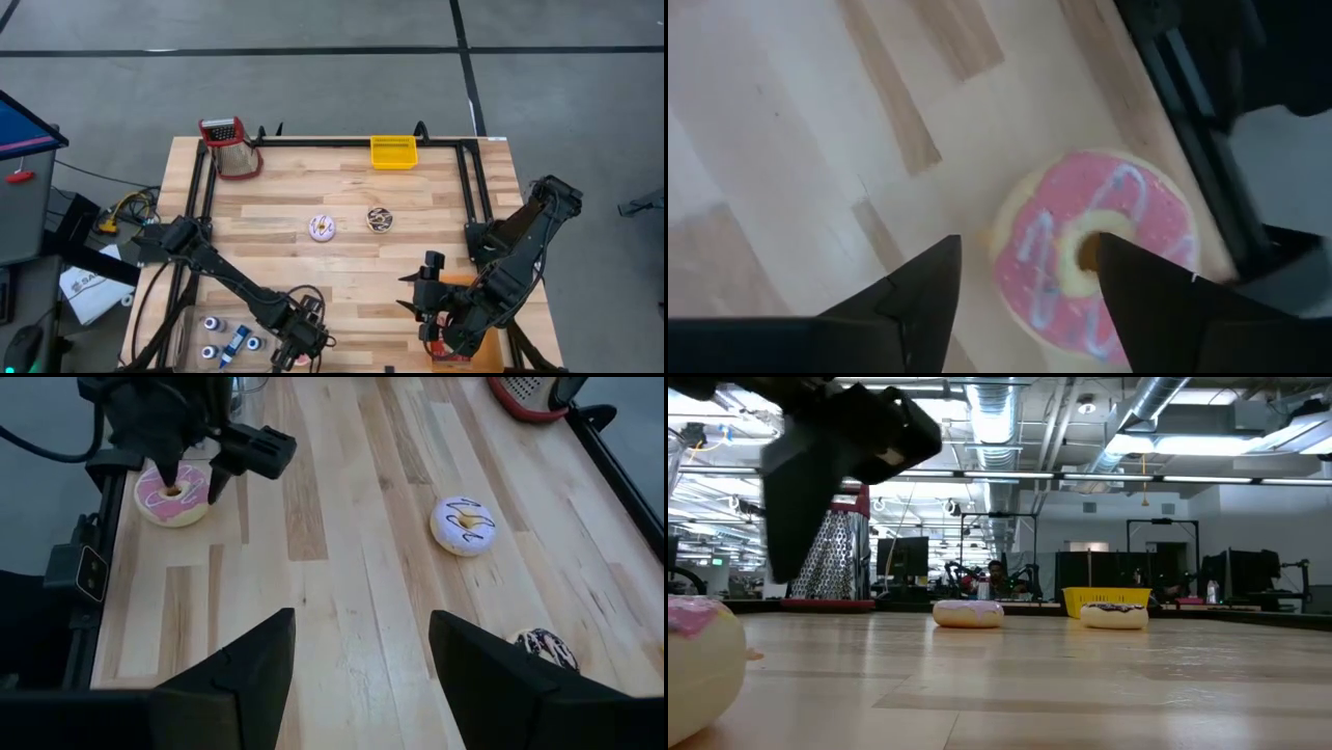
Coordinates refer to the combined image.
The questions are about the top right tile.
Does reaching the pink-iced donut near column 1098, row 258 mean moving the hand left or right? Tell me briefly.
Relative to the gripper, the pink-iced donut near column 1098, row 258 is on the right.
